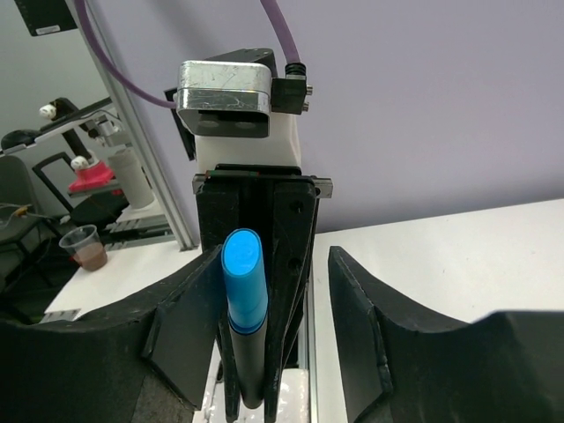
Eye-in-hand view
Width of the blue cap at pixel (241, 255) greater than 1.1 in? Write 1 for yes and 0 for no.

0

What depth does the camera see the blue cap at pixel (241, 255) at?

Roughly 12.8 cm

